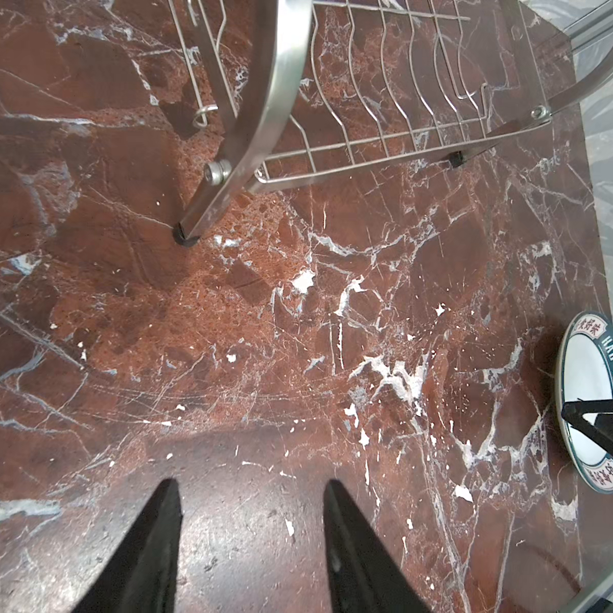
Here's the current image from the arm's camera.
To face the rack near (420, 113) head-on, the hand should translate 168 millimetres right and 94 millimetres up.
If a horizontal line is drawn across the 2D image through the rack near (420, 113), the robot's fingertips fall below it.
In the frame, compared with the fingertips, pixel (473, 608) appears lower.
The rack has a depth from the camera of 344 millimetres.
